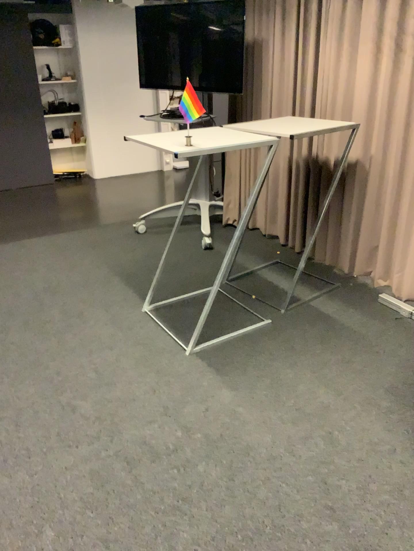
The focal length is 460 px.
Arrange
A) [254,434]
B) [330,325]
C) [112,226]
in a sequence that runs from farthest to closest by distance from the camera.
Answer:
[112,226] → [330,325] → [254,434]

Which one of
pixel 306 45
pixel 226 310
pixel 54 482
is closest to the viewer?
pixel 54 482

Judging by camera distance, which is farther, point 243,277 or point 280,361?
point 243,277

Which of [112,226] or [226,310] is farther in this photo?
[112,226]

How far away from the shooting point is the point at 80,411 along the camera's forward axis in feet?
6.95

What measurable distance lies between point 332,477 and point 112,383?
1.12m

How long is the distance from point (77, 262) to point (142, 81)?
5.69 feet

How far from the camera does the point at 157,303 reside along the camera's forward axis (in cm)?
301

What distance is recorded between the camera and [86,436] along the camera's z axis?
6.46ft

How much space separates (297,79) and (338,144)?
2.00 feet

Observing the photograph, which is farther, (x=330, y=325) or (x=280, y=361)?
(x=330, y=325)

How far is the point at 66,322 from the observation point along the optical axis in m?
2.84

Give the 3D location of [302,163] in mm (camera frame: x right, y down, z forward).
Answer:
(725, -803, 3482)

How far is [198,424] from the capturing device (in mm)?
2031

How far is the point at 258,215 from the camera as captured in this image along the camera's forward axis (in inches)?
160

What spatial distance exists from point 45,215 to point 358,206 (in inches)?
127

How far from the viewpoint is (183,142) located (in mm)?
2219

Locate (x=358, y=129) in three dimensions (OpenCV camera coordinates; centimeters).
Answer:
(99, -92, 301)

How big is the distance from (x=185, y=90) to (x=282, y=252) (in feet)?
5.97

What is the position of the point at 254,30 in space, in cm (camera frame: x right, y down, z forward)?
(38, -190, 364)

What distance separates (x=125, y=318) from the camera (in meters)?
2.88

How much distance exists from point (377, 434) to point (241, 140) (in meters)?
1.49

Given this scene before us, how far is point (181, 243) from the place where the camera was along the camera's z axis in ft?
13.2
